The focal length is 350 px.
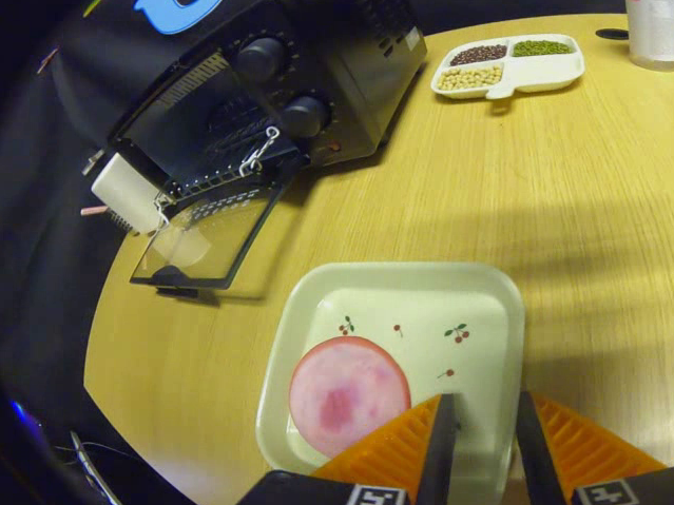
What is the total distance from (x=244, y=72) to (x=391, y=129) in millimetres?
172

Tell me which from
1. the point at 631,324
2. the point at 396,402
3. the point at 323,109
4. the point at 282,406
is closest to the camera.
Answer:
the point at 631,324

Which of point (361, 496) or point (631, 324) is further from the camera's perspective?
point (631, 324)

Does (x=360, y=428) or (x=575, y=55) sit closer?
(x=360, y=428)

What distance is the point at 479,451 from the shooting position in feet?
0.419

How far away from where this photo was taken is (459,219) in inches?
8.45

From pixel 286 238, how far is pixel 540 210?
21.4 cm

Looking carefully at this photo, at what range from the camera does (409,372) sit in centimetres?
17.2

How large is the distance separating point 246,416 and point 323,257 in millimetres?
154

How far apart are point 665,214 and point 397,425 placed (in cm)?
19.6

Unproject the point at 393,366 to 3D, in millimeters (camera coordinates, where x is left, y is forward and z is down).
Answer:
(-27, 177, 70)

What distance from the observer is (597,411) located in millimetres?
106

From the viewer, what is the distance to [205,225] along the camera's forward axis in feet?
1.404

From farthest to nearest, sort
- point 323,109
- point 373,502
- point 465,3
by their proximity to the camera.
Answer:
point 465,3
point 323,109
point 373,502

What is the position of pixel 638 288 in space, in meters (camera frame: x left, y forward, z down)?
(-0.147, 0.123, 0.021)

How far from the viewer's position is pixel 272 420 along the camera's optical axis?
7.67 inches

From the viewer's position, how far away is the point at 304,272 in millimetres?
273

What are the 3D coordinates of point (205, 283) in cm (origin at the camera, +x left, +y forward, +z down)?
(11.3, 27.5, 2.7)

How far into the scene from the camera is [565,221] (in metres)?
0.168

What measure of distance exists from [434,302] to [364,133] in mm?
168

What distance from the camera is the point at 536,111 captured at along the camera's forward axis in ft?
0.774

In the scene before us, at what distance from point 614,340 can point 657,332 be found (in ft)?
0.077

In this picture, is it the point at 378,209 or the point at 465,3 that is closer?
the point at 378,209
